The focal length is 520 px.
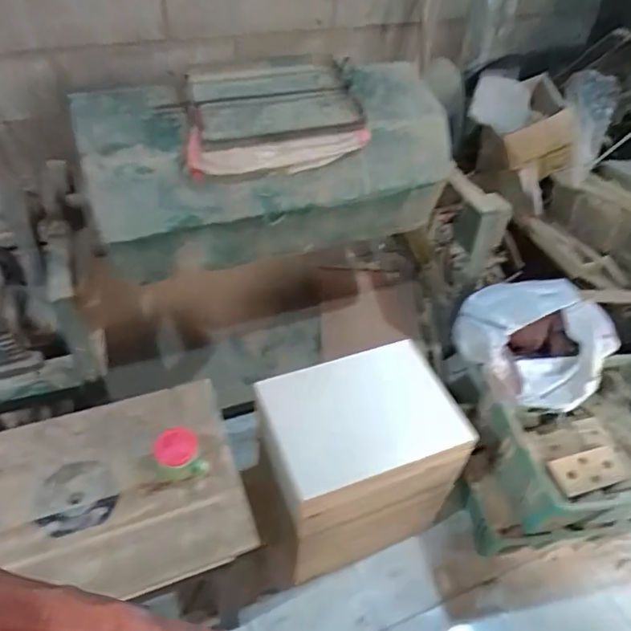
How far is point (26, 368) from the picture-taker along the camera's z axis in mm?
1301

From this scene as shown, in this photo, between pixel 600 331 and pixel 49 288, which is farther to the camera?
pixel 600 331

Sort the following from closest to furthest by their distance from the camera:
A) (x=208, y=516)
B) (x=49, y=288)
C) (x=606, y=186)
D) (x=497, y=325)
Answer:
(x=208, y=516), (x=49, y=288), (x=497, y=325), (x=606, y=186)

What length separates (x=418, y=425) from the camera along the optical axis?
3.997 feet

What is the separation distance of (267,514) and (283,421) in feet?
1.181

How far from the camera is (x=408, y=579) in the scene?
54.27 inches

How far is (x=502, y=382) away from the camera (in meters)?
1.357

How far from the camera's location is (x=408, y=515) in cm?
131.4

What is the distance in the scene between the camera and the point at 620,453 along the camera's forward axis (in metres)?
1.312

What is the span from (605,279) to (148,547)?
4.949 ft

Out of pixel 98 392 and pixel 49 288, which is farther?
pixel 98 392

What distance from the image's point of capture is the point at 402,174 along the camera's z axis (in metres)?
1.336

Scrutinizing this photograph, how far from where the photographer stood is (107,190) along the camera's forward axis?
1.168m

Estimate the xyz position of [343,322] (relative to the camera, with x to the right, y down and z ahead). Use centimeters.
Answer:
(10.3, 2.5, 185.5)

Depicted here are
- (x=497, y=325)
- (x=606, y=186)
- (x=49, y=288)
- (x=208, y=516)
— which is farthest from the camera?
(x=606, y=186)

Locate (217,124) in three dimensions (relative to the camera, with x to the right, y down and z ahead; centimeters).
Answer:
(-23.4, -45.3, 122.5)

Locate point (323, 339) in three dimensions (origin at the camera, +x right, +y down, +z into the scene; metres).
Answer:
(0.030, 0.085, 1.850)

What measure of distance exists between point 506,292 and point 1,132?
171.3 cm

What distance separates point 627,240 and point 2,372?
176.4 centimetres

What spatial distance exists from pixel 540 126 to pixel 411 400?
1052mm

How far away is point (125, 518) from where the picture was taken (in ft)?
3.199

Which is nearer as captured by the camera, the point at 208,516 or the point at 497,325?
the point at 208,516

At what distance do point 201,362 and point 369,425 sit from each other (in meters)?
0.678
